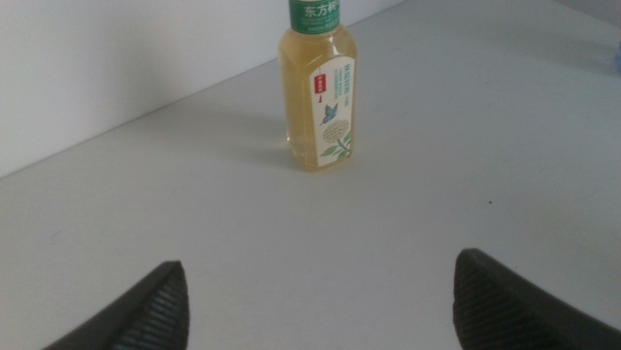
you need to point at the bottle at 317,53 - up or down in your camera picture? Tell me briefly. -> Up, in its own frame.
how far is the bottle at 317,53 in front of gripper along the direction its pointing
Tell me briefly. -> Roughly 26.5cm.
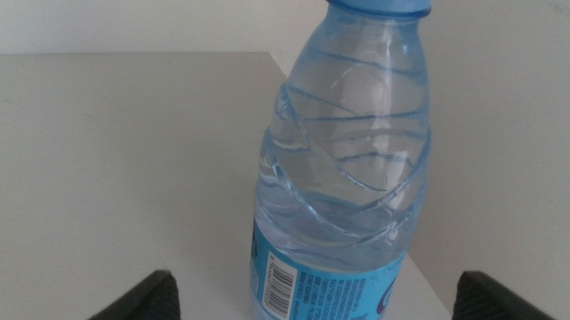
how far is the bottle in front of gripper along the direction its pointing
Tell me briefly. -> Roughly 4.6cm.
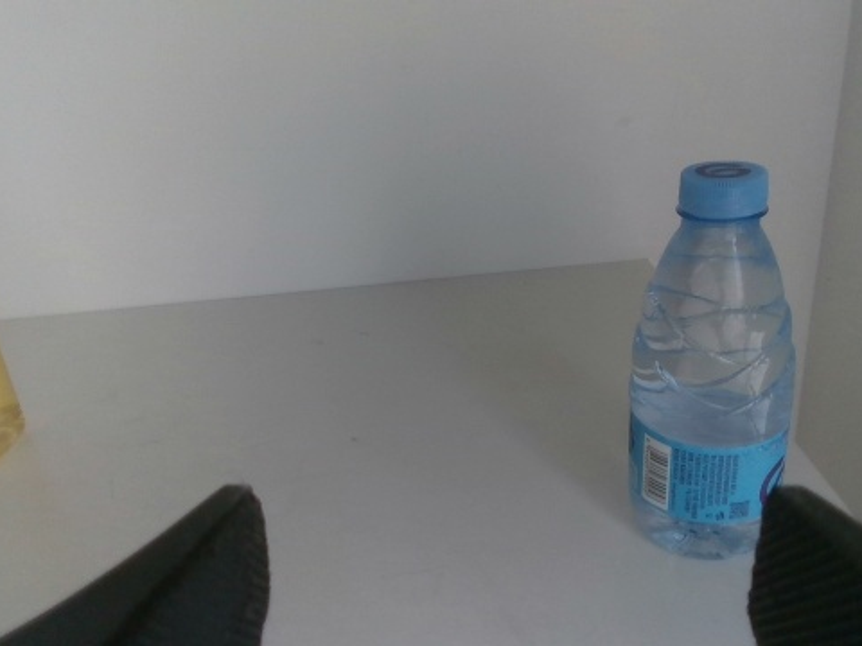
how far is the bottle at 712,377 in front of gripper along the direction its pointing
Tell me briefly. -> Roughly 18.9cm.
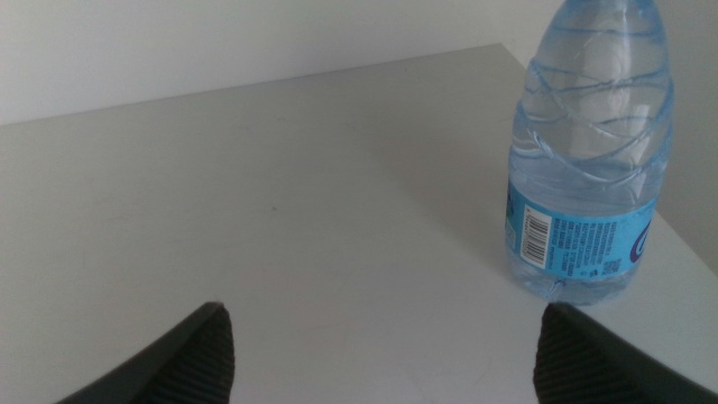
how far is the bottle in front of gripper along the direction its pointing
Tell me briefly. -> Roughly 10.2cm.
